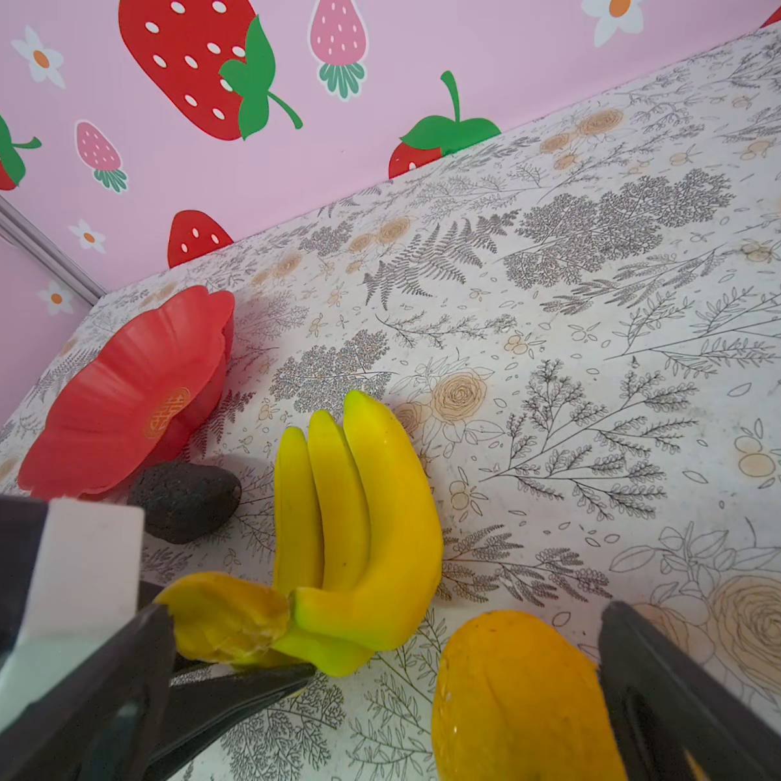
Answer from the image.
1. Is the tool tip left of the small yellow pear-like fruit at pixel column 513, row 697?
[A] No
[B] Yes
B
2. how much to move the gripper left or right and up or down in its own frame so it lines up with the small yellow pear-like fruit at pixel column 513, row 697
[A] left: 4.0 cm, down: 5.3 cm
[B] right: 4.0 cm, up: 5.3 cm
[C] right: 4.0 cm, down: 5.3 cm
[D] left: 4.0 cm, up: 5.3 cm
C
